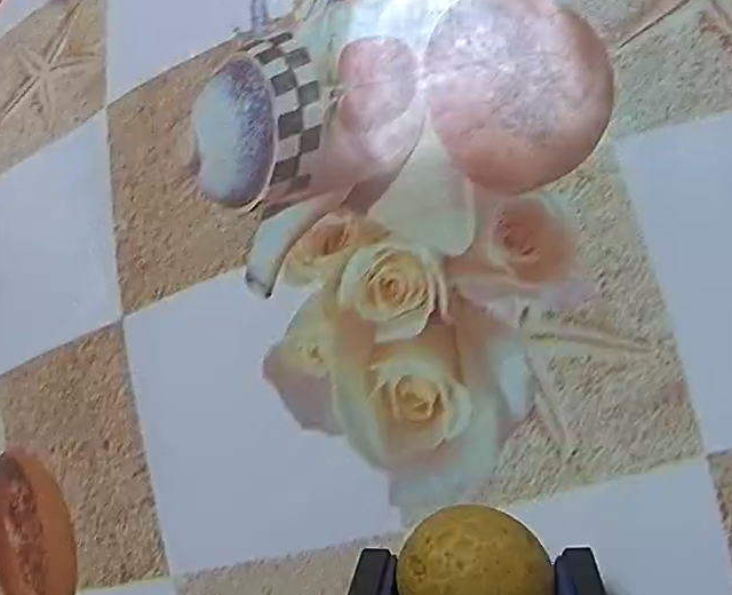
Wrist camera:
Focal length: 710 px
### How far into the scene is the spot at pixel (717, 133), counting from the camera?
0.128m.

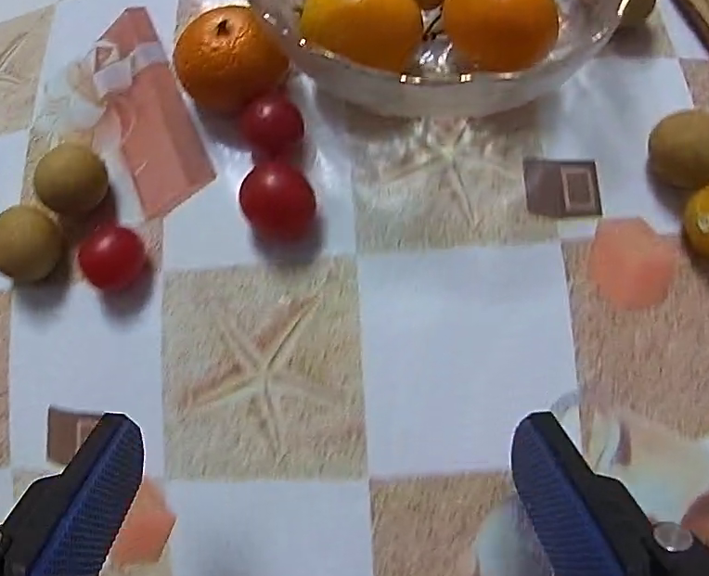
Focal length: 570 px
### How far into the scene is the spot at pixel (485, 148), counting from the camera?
0.175m.

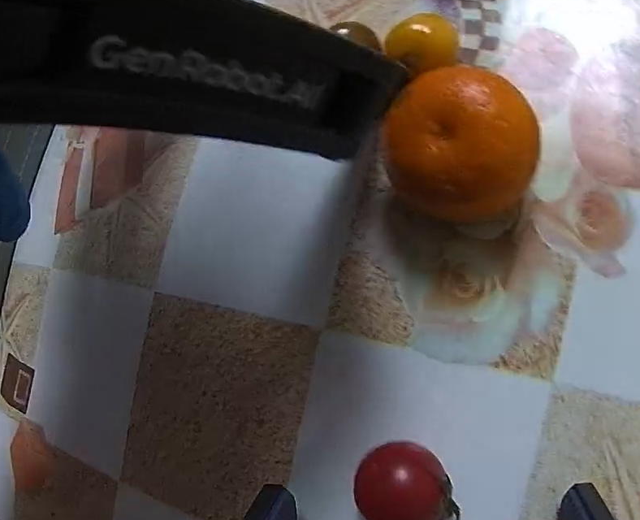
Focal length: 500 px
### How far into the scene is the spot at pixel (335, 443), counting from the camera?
0.129m.

